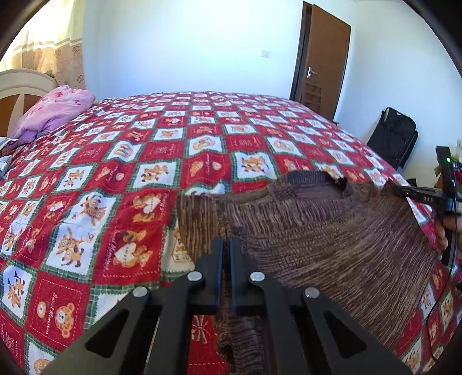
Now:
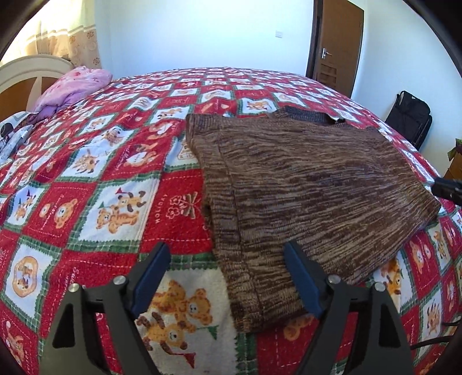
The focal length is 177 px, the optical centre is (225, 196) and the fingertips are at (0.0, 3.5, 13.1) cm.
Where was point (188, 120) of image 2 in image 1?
[179, 203]
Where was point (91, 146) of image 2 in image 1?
[71, 223]
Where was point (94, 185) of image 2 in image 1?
[87, 289]
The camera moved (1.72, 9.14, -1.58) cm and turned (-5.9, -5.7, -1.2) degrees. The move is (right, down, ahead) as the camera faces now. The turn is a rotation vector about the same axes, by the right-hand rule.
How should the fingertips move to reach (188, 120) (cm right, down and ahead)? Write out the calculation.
In image 1: (179, 203)
Lens distortion: too large to triangulate
Depth ≈ 23.0 cm
Right of the camera ≈ -5.3 cm
Down from the camera ≈ -10.8 cm
Offset = (right, down, depth) - fingertips = (-5.3, -10.8, 23.0) - (0.0, 3.5, 13.1) = (-5.3, -14.3, 9.9) cm
Between the fingers? no
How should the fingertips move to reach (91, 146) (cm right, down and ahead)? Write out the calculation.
In image 1: (71, 223)
Lens distortion: too large to triangulate
Depth ≈ 21.5 cm
Right of the camera ≈ -21.6 cm
Down from the camera ≈ -8.1 cm
Offset = (right, down, depth) - fingertips = (-21.6, -8.1, 21.5) - (0.0, 3.5, 13.1) = (-21.6, -11.6, 8.4) cm
Between the fingers? no
